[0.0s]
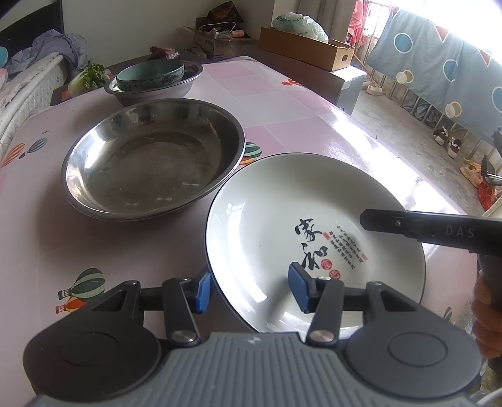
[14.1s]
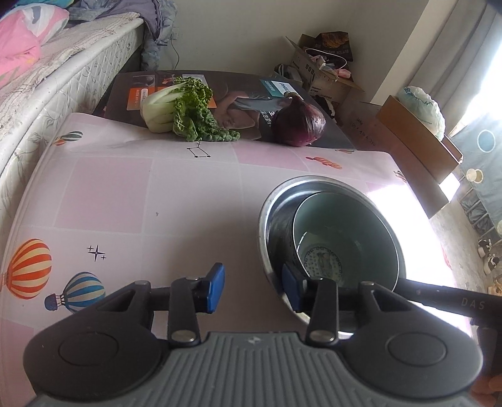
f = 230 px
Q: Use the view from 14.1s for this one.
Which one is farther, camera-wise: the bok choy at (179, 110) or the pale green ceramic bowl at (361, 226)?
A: the bok choy
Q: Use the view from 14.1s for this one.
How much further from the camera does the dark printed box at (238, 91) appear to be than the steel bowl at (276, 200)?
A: 32.0 cm
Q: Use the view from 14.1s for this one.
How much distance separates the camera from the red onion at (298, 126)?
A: 37.9 cm
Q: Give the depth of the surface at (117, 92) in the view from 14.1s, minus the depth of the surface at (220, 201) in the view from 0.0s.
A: 23.3 cm
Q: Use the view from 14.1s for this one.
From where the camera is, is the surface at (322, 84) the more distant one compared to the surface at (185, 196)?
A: yes
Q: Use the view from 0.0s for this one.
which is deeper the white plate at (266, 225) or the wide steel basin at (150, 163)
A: the wide steel basin
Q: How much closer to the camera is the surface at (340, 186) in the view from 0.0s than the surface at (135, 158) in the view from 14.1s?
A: 3.9 cm
